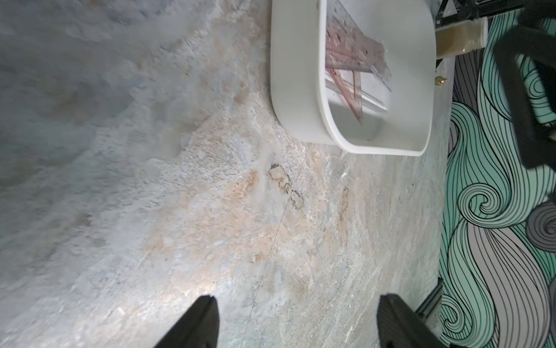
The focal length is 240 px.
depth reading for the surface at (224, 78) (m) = 0.17
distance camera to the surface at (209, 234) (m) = 0.18
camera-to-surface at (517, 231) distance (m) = 0.59
